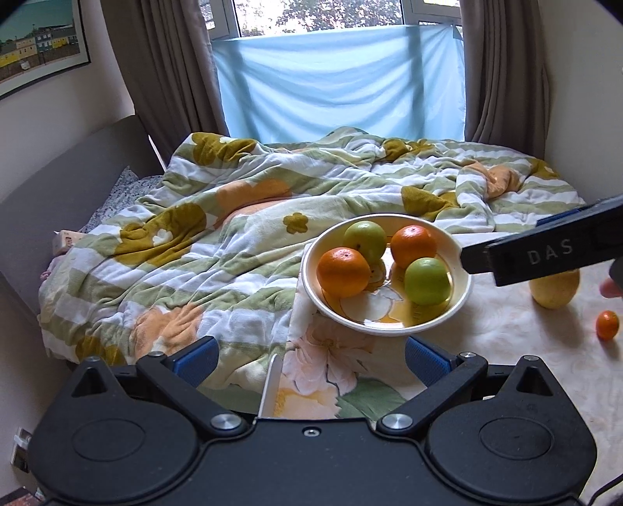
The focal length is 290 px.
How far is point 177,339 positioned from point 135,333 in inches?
5.18

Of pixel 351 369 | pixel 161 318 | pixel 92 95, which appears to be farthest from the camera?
pixel 92 95

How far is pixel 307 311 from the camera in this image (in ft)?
1.027

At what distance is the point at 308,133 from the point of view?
1399mm

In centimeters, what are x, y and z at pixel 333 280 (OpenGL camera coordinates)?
(2.3, -0.9, -29.4)

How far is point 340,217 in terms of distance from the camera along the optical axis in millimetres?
733

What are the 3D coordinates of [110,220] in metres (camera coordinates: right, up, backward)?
(-0.658, 0.170, -0.777)

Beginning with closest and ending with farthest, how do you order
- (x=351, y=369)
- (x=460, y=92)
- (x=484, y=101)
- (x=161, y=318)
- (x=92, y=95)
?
1. (x=351, y=369)
2. (x=161, y=318)
3. (x=92, y=95)
4. (x=484, y=101)
5. (x=460, y=92)

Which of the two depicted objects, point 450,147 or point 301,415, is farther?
point 450,147

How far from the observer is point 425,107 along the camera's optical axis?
1241 mm

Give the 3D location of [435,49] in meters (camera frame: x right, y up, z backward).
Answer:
(0.610, 1.098, -1.015)

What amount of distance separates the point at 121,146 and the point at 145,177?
20.9 cm

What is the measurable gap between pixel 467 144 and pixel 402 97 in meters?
0.424

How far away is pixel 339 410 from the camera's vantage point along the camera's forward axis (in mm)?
232

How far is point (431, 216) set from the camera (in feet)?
2.264

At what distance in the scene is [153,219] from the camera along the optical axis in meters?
0.808

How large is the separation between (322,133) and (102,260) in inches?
47.10

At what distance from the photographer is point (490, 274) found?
31.5cm

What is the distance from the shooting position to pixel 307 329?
0.298 metres

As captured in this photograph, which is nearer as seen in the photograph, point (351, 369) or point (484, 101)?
point (351, 369)

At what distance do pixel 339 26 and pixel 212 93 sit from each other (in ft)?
2.298

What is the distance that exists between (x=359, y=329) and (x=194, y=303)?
483 mm

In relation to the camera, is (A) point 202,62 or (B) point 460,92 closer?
(A) point 202,62
